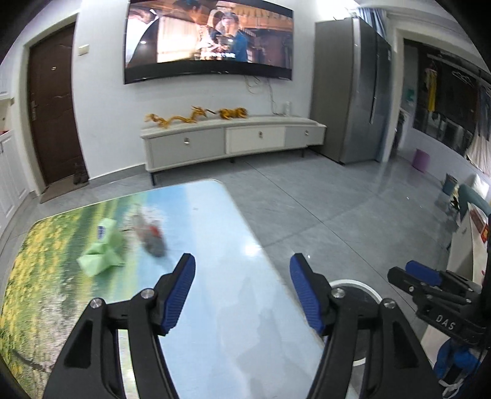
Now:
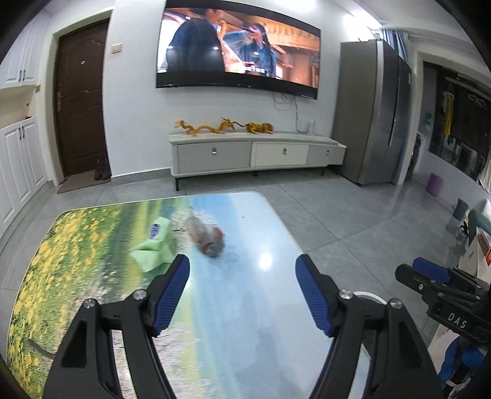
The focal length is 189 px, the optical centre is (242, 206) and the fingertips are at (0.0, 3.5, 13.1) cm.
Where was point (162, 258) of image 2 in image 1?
[108, 260]
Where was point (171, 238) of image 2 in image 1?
[118, 239]
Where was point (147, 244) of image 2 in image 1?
[93, 248]
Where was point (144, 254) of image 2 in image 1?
[91, 258]
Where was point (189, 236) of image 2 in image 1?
[137, 235]
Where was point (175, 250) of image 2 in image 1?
[123, 251]
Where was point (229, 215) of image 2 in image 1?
[182, 208]
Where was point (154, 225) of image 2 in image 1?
[99, 227]
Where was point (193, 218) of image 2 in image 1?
[138, 215]
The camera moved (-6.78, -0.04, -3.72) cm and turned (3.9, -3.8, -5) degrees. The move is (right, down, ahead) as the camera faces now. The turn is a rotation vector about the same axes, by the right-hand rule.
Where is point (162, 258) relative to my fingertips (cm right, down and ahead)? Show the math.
In image 1: (108, 260)
Lens distortion: too large to triangulate
Depth by eye ≈ 26.5 cm
Right of the camera ≈ -12.3 cm
Down from the camera ≈ 7.9 cm
From the fingertips = (right, down, depth) - fingertips = (-12.3, 7.9, 26.5) - (0.0, 3.5, 13.1) = (-12.3, 4.4, 13.4) cm
If I closed now, would that point be between the fingertips? no
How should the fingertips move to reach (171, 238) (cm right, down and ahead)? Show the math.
In image 1: (118, 239)
Lens distortion: too large to triangulate
Depth by eye ≈ 30.5 cm
Right of the camera ≈ -12.3 cm
Down from the camera ≈ 5.4 cm
From the fingertips = (right, down, depth) - fingertips = (-12.3, 5.4, 30.5) - (0.0, 3.5, 13.1) = (-12.3, 1.9, 17.4) cm
If I closed now, would that point be between the fingertips? no
